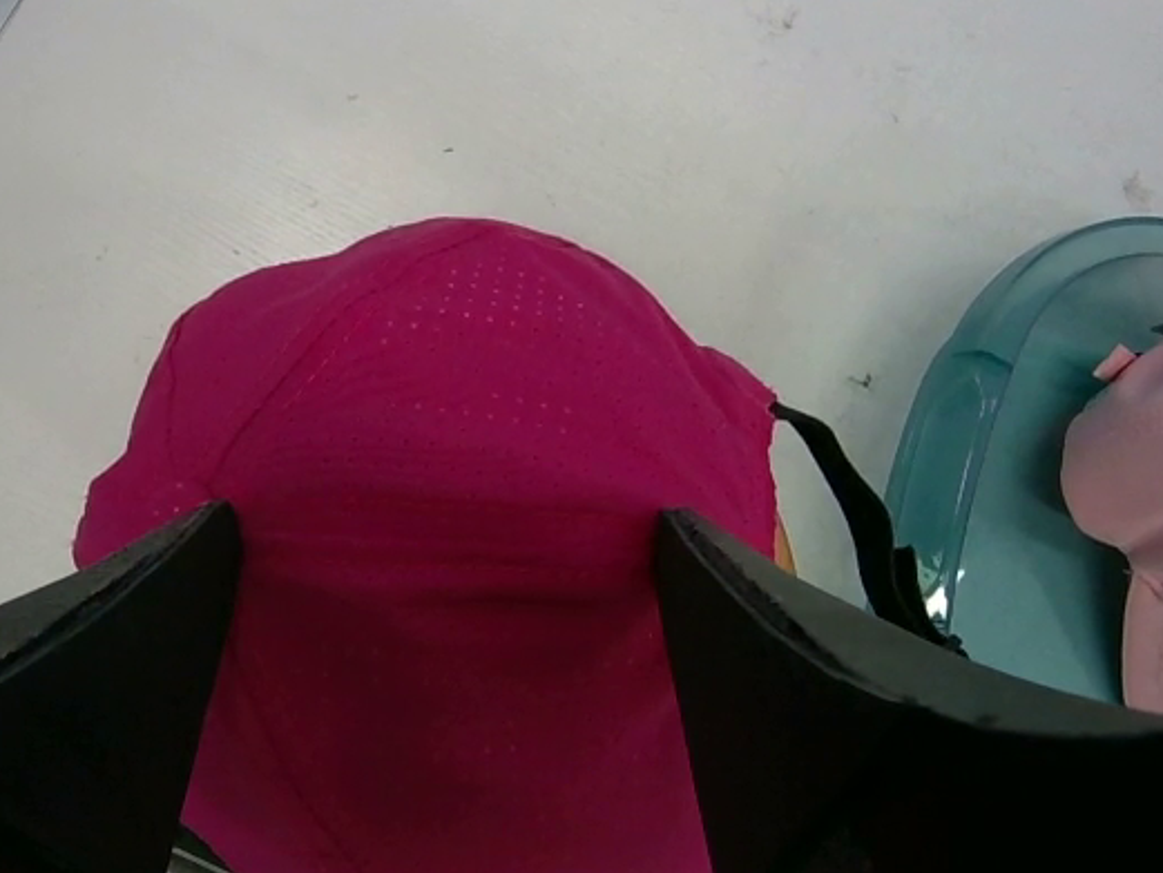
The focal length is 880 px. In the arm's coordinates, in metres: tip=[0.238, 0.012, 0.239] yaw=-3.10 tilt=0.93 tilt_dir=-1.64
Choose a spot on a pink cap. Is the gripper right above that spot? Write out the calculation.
Pink cap: at (447, 418)
Where the gripper would land: (450, 519)
Gap right in the image ≈ -0.001 m
Gap up in the image ≈ 0.017 m
Image right, in the arm's axes = (cos(yaw), sin(yaw)) = (cos(-3.10), sin(-3.10)) = (-0.999, -0.042)
Image up, in the arm's axes = (-sin(yaw), cos(yaw)) = (0.042, -0.999)
Move = gap right * image right + gap up * image up = -0.001 * (-0.999, -0.042) + 0.017 * (0.042, -0.999) = (0.002, -0.017) m
New position = tip + move = (0.238, 0.012) + (0.002, -0.017) = (0.240, -0.005) m
Length of the move = sqrt(0.002^2 + (-0.017)^2) = 0.017 m
Lined up (within 0.02 m)? 0.017 < 0.02, so yes
